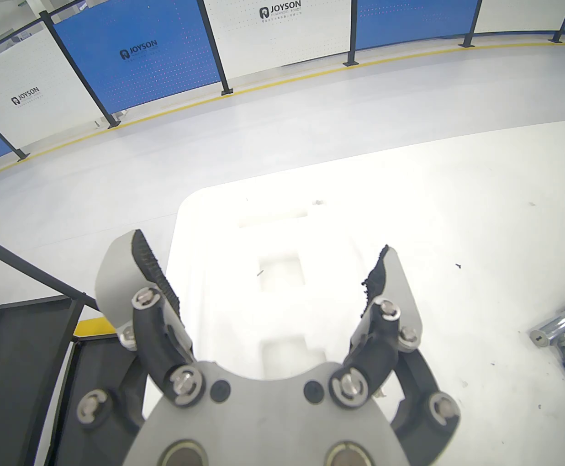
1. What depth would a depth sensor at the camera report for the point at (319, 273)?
0.23 m
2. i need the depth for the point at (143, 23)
1.82 m
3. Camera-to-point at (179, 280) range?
0.24 m
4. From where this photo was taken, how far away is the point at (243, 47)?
2.17 m
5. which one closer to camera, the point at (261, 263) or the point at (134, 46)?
the point at (261, 263)
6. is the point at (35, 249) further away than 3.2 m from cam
no
